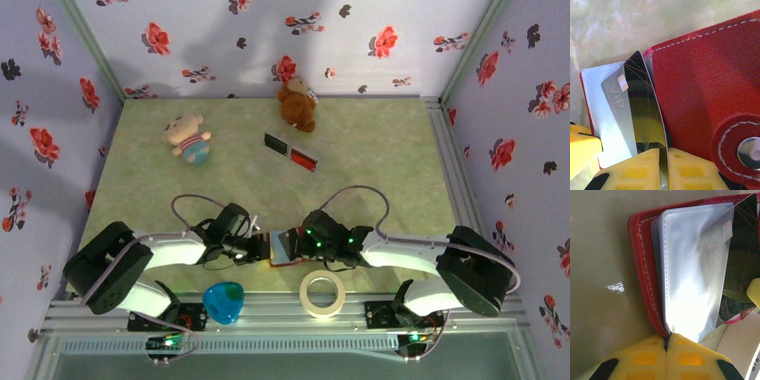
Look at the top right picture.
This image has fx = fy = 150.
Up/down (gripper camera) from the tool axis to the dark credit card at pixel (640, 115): up
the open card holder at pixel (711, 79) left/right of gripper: right
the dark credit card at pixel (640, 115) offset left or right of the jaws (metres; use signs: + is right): -0.015
